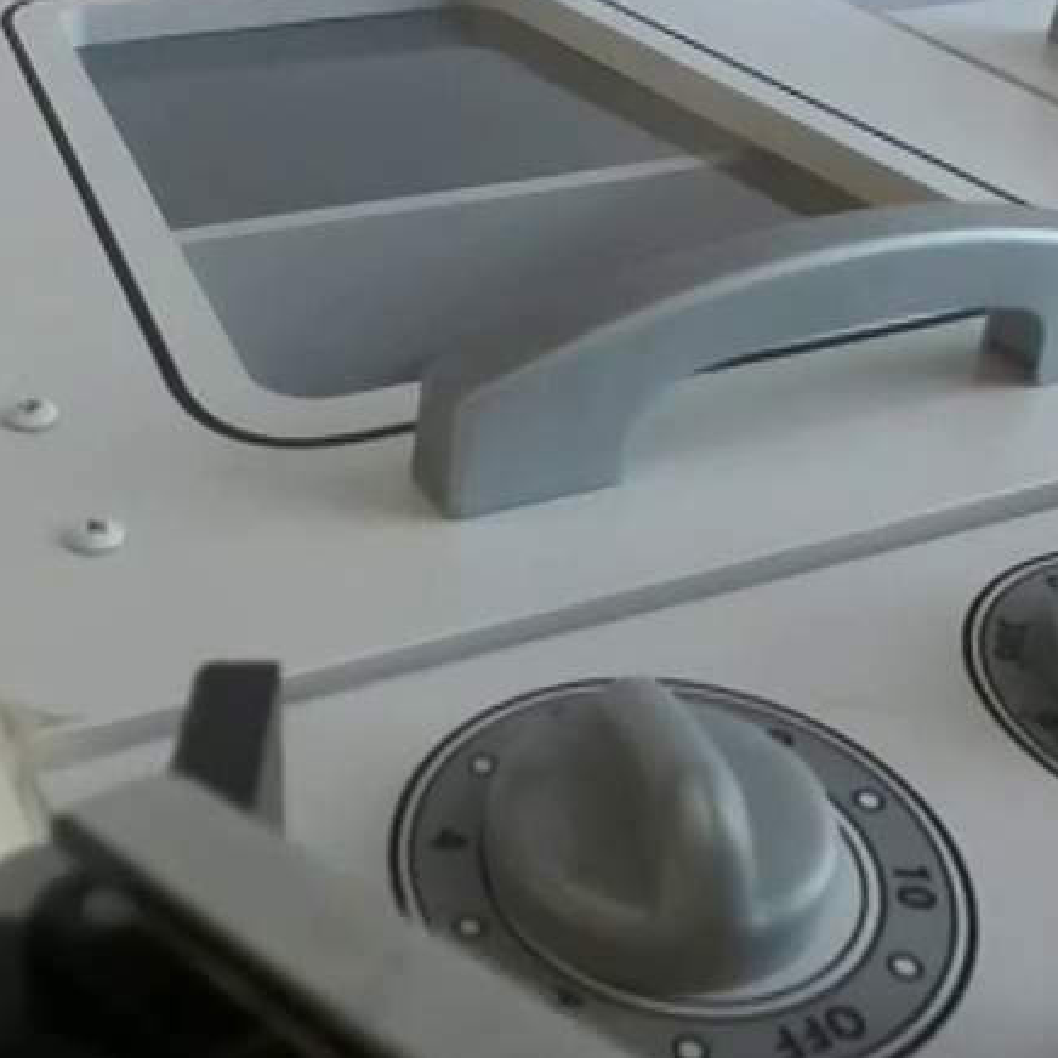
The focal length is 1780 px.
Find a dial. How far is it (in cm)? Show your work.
Position in the image: (666, 843)
Opposite edges: (467, 724), (937, 1021)
Apparent size = √((937 − 467)² + (1021 − 724)²) = 556 px
True size ≈ 5.8 cm
Depth = focal length × true size / apparent size = 1780 × 5.8 / 556 = 18.6 cm
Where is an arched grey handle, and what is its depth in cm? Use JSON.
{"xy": [535, 394], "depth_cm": 23.0}
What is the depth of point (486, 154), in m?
0.38
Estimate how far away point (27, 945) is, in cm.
10.9
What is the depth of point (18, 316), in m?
0.28
